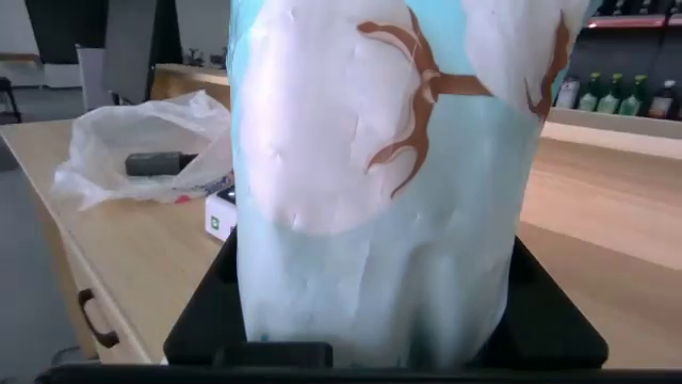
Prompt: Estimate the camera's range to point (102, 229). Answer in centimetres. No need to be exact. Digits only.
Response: 47

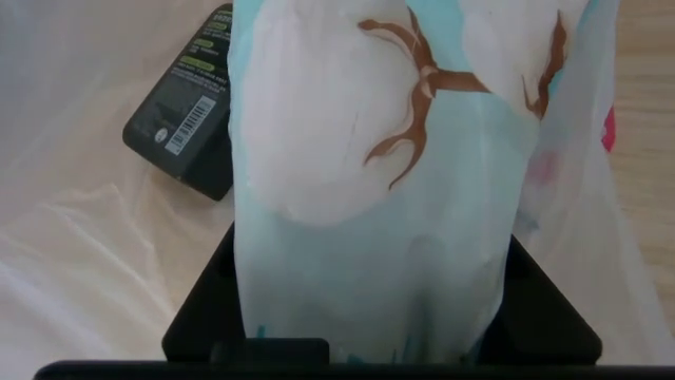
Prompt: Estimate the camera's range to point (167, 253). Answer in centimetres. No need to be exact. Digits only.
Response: 18

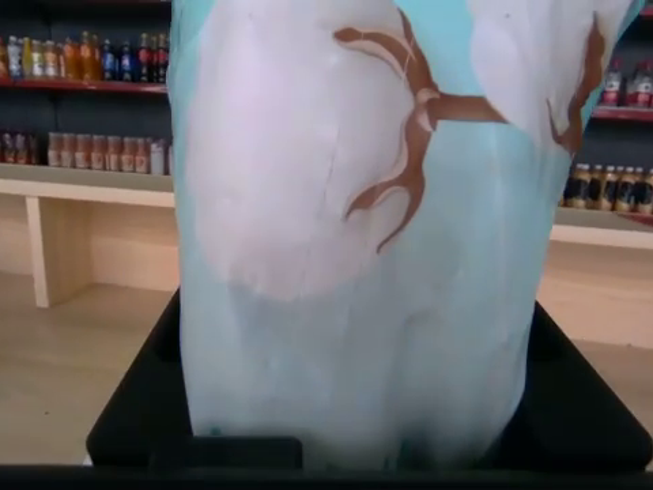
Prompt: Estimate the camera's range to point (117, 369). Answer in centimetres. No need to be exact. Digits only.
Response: 44

